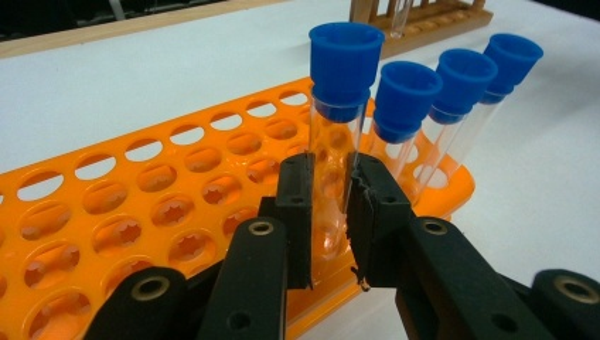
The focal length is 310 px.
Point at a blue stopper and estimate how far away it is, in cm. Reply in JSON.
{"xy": [515, 53], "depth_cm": 9.9}
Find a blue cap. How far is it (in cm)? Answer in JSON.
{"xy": [409, 88], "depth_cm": 8.2}
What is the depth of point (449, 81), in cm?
8.7
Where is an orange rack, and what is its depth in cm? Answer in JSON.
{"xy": [136, 203], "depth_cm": 13.1}
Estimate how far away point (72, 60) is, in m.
0.30
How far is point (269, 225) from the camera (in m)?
0.07
